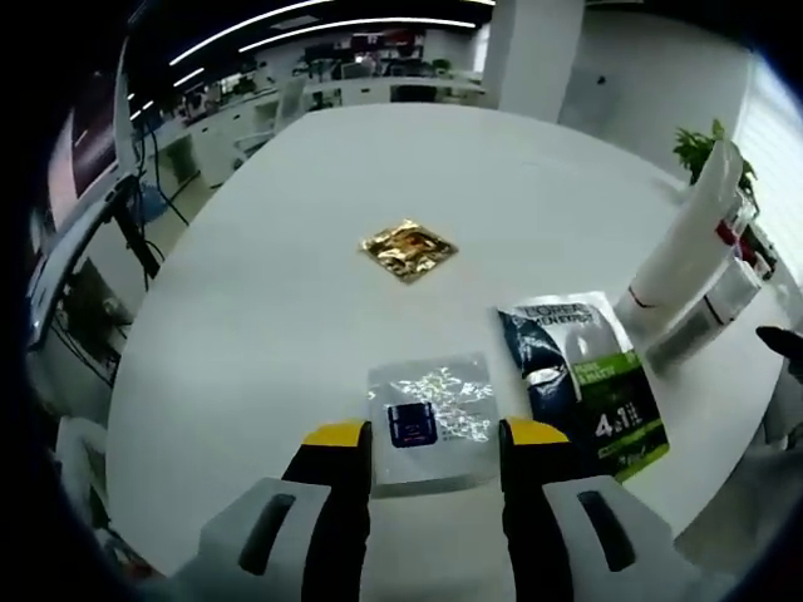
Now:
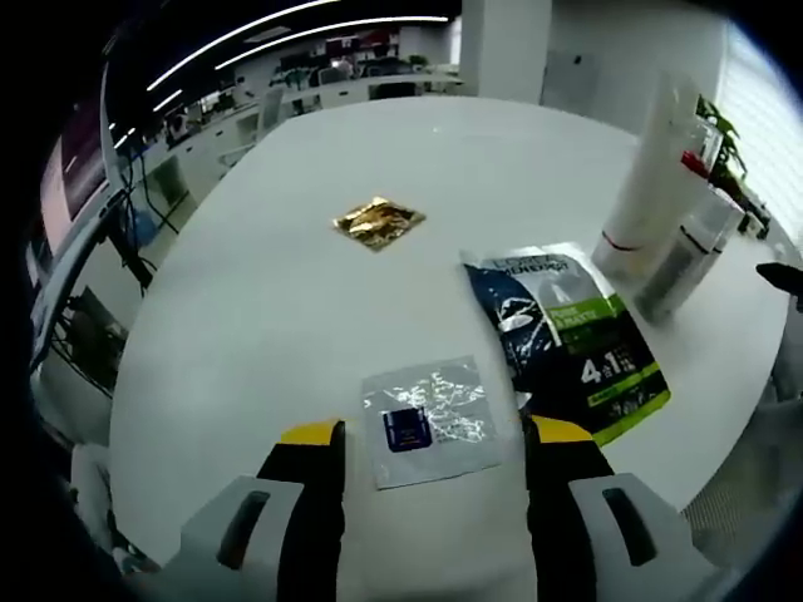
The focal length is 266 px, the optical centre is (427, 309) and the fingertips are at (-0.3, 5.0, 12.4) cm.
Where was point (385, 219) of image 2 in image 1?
[416, 247]
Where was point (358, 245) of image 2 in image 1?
[387, 273]
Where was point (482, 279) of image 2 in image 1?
[514, 328]
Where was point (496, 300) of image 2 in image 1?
[525, 350]
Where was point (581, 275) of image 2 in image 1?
[603, 327]
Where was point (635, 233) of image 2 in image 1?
[660, 293]
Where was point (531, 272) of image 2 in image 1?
[559, 323]
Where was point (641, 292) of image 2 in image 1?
[656, 348]
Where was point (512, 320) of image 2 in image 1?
[540, 373]
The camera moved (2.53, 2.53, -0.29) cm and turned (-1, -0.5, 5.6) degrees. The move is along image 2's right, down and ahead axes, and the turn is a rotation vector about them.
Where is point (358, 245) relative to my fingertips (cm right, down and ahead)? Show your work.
Match in image 1: (387, 273)
Lens distortion: too large to triangulate
Depth ~ 21.4 cm
Right of the camera ~ -5.8 cm
Down from the camera ~ -5.4 cm
Offset = (right, down, depth) - fingertips = (-5.8, -5.4, 21.4) - (-0.3, 5.0, 12.4) = (-5.5, -10.4, 9.0) cm
Would closing now pinch that exact spot? no
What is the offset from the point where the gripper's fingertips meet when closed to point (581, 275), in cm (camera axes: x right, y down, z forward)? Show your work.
Match in image 1: (603, 327)
Lens distortion: too large to triangulate
Depth ~ 18.8 cm
Right of the camera ~ 12.4 cm
Down from the camera ~ -2.7 cm
Offset = (right, down, depth) - fingertips = (12.4, -2.7, 18.8) - (-0.3, 5.0, 12.4) = (12.7, -7.7, 6.4) cm
Would closing now pinch that exact spot? no
